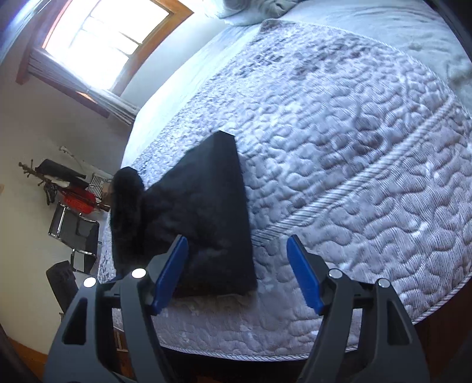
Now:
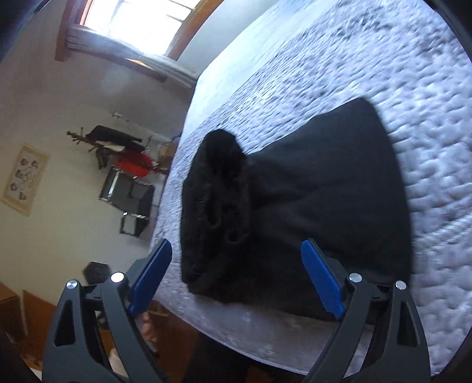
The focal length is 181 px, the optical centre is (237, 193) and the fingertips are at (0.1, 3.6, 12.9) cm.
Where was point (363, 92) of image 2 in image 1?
[236, 123]
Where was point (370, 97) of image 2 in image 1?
[240, 127]
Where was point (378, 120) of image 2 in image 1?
[234, 144]
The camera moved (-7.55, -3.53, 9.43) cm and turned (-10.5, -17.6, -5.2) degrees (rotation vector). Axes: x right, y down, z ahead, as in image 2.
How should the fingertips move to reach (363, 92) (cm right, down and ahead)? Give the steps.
Match in image 1: (236, 123)
Lens distortion: too large to triangulate
Estimated depth ≈ 18.4 cm
Right of the camera ≈ 18.3 cm
Down from the camera ≈ -14.7 cm
Offset = (right, down, depth) - fingertips = (18.3, -14.7, 18.4) - (0.1, 3.6, 12.9) = (18.2, -18.3, 5.5) cm
Would closing now pinch that exact spot? no
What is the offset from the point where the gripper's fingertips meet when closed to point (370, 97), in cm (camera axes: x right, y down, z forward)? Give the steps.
Match in image 1: (240, 127)
Lens distortion: too large to triangulate
Estimated depth ≈ 17.3 cm
Right of the camera ≈ 18.3 cm
Down from the camera ≈ -13.3 cm
Offset = (right, down, depth) - fingertips = (18.3, -13.3, 17.3) - (0.1, 3.6, 12.9) = (18.2, -16.9, 4.4) cm
Would closing now pinch that exact spot? no
